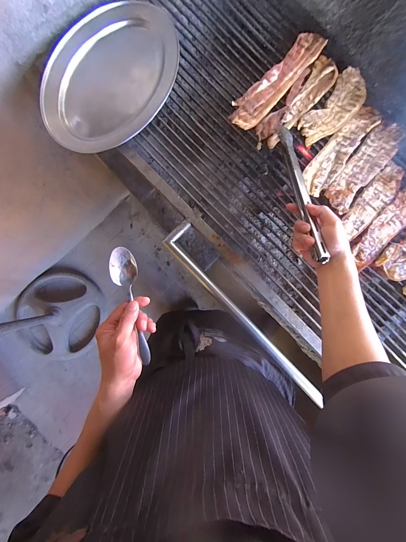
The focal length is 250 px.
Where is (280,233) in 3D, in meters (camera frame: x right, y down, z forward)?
(0.178, -0.086, 0.572)

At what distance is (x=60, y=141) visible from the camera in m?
0.551

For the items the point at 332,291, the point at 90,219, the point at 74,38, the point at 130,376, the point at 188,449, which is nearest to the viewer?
the point at 188,449

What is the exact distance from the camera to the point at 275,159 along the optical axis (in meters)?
0.595

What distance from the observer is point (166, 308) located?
4.676ft

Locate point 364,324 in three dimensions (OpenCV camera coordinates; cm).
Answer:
(26.3, 8.7, 40.3)

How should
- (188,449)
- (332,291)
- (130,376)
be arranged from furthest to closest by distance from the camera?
(332,291)
(130,376)
(188,449)

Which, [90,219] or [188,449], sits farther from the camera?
[90,219]

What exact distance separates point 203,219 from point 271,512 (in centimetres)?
49.2

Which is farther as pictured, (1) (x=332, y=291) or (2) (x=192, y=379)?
(1) (x=332, y=291)

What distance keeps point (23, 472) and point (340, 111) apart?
211.7 cm

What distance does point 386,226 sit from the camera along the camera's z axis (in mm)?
580

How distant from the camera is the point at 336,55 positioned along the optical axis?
65.1cm

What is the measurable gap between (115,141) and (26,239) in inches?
30.50

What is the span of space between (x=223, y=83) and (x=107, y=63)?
0.276m

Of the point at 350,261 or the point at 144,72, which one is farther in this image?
the point at 144,72

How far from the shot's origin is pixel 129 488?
238 mm

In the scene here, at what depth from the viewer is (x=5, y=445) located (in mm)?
1353

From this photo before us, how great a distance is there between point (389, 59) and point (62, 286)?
157.3cm

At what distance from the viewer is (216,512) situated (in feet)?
0.601

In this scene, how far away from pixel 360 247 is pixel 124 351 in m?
0.549

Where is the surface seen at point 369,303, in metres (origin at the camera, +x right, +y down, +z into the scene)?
(0.386, 0.074, 0.572)

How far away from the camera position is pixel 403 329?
22.27 inches
